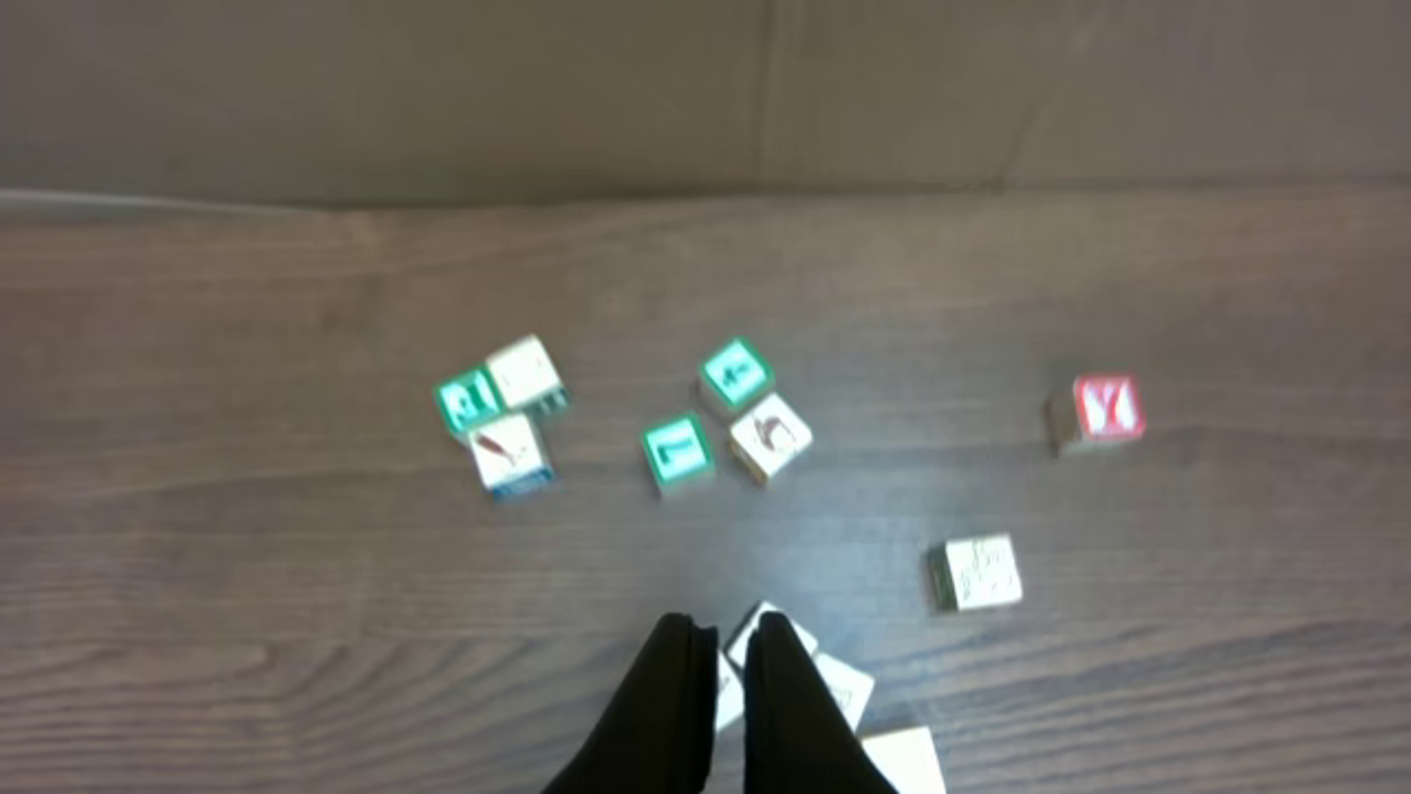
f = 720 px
If the arm picks up objects in order from the left of the image to the right, which does it grab first, the green-faced cube near (737, 373) or the hammer-print cube near (973, 563)?

the green-faced cube

Was the camera aimed too far right to have the hammer-print cube near (973, 563) centred?

no

